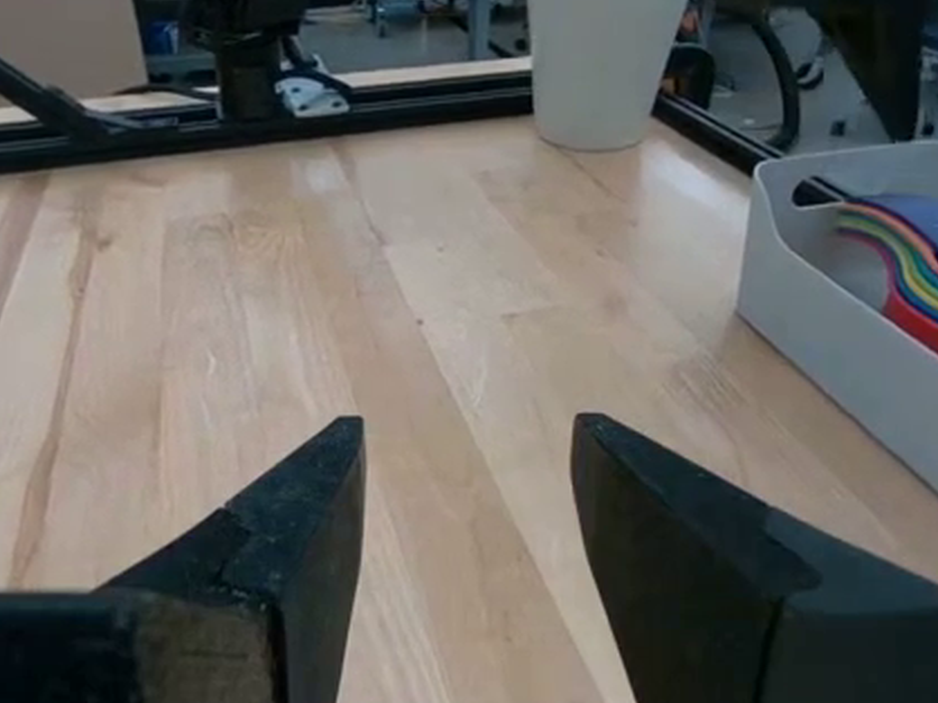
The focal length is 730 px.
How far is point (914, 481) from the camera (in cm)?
30.9
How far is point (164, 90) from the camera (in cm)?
72.8
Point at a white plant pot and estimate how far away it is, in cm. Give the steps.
Pixel: (604, 19)
Endpoints: (532, 50), (669, 50)
Apparent size = 669 - 532 = 137 px
Actual size ≈ 10.6 cm
Distance from the camera = focal length * actual size / apparent size = 730 * 10.6 / 137 = 56.5 cm
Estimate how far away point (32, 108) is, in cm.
57.8
